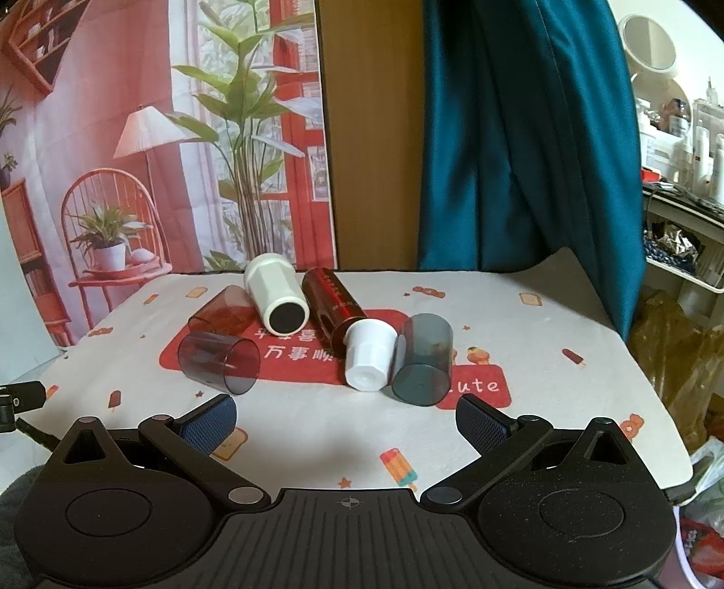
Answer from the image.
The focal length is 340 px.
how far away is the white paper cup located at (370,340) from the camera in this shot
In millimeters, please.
about 385 mm
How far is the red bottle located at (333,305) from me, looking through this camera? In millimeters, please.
about 456 mm
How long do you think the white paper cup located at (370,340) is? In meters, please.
about 0.085 m
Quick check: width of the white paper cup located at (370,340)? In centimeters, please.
about 5.2 cm
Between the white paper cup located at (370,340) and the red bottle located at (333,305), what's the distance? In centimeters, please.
about 9.4 cm
